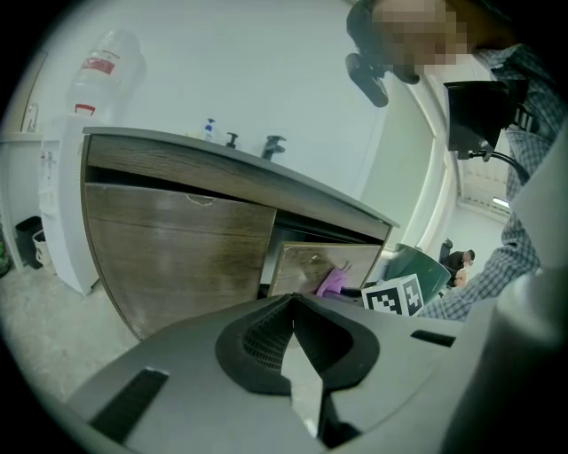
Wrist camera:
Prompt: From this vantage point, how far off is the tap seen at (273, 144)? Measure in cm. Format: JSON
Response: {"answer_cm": 49.5}

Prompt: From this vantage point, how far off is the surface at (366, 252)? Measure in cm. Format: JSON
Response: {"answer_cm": 36.9}

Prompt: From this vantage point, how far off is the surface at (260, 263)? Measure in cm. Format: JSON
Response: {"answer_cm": 27.3}

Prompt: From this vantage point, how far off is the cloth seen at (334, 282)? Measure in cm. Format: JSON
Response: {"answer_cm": 29.8}

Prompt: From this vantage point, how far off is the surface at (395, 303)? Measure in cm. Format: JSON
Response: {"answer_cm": 14.7}

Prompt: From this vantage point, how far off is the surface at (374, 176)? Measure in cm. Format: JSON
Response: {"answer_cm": 99.3}

